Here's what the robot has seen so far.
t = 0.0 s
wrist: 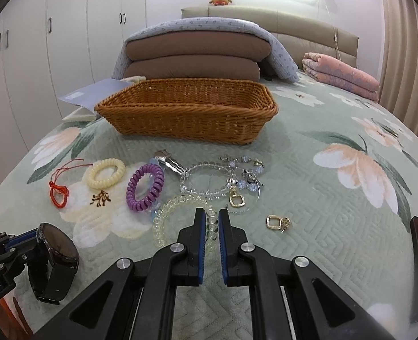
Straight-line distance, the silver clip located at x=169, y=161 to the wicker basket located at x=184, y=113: 6.2 cm.
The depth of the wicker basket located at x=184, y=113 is 20.5 cm.
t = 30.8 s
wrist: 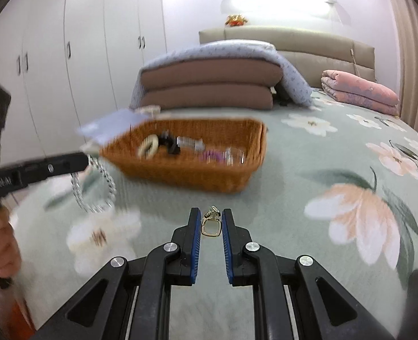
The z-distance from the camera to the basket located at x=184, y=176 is 24.5 cm.
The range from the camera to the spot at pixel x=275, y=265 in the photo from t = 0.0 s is 7.0 cm.
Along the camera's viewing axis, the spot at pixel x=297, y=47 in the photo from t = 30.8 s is 118.1 cm out.
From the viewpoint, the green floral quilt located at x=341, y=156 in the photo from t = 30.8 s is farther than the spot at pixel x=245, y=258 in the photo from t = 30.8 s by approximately 23.5 cm.
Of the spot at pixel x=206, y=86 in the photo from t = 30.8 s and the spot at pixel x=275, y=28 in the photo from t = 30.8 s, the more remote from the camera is the spot at pixel x=275, y=28 in the photo from t = 30.8 s.
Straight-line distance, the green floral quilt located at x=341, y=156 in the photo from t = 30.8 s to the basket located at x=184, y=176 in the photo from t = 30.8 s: 33.9 cm.
